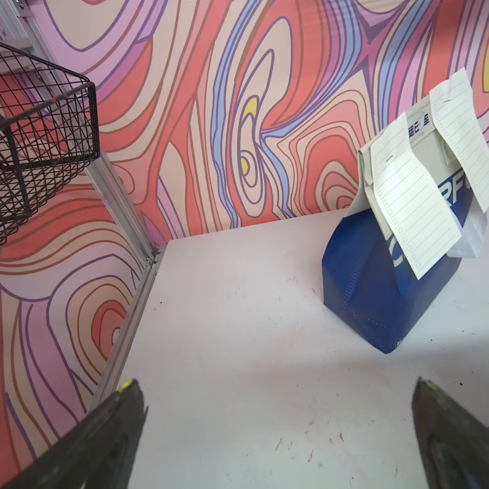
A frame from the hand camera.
measured fingertip distance to the lined receipt at [456, 123]:
34 cm
